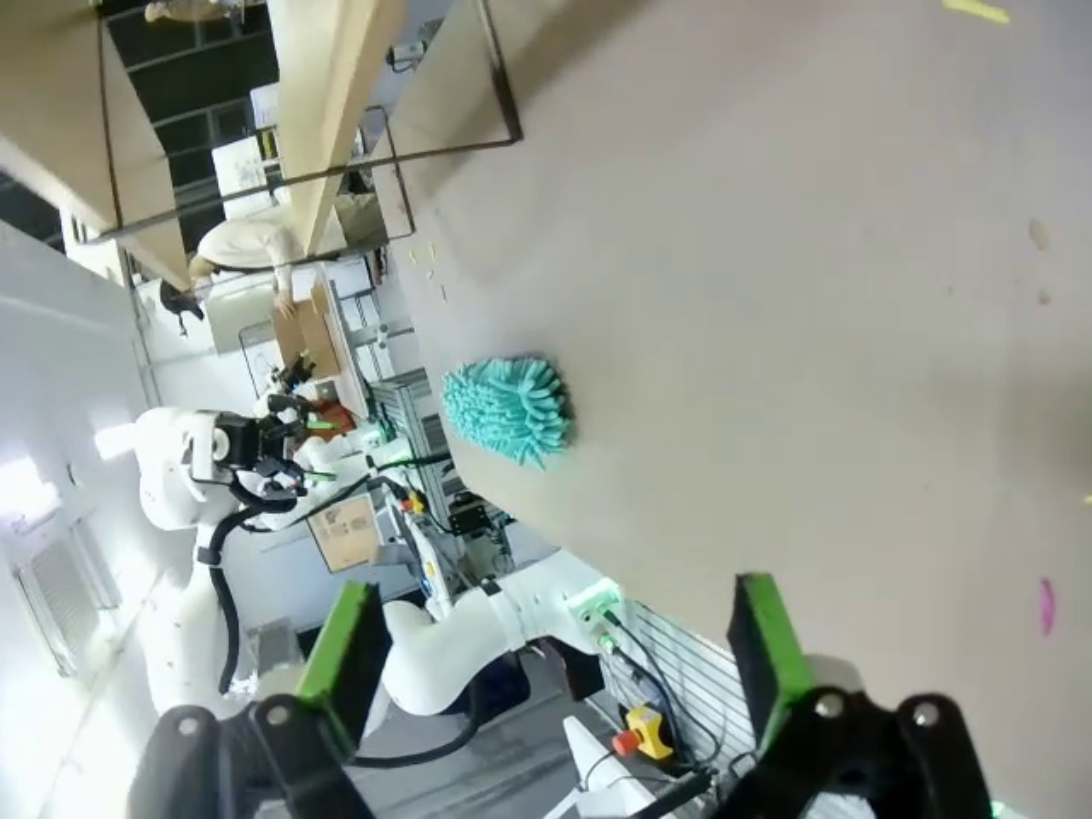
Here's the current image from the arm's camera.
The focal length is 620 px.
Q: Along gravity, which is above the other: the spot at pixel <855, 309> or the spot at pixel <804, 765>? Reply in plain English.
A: The one that's higher is the spot at pixel <804, 765>.
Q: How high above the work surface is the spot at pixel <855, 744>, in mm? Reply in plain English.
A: The spot at pixel <855, 744> is 171 millimetres above the work surface.
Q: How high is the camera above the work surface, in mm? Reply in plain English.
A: The camera is 225 millimetres above the work surface.
